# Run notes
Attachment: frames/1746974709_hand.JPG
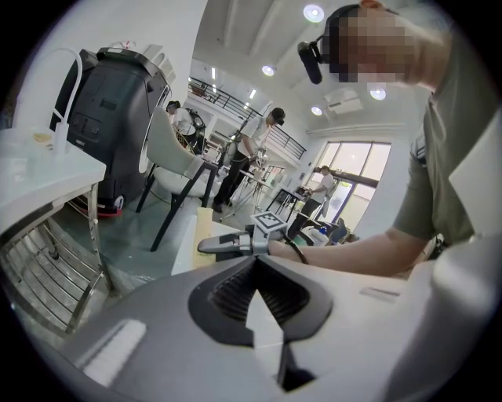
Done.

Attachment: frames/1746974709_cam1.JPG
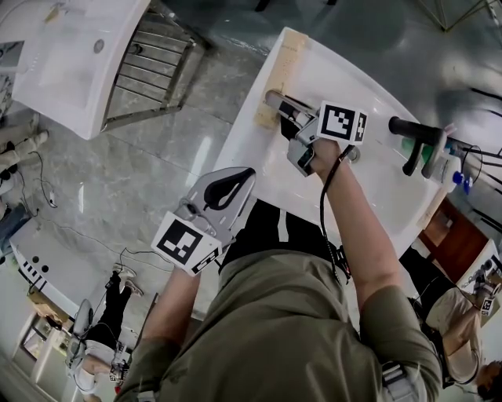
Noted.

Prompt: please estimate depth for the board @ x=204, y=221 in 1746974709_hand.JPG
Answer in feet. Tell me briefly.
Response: About 1.0 ft from the camera.

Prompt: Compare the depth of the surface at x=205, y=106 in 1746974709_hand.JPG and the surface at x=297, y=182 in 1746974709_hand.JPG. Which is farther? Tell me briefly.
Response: The surface at x=297, y=182 in 1746974709_hand.JPG is the farther one.

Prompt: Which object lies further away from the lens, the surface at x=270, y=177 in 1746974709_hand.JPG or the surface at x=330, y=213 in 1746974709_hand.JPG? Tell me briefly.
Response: It would be the surface at x=270, y=177 in 1746974709_hand.JPG.

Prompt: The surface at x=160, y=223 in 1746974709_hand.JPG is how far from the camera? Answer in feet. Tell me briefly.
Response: Approximately 2.7 ft.

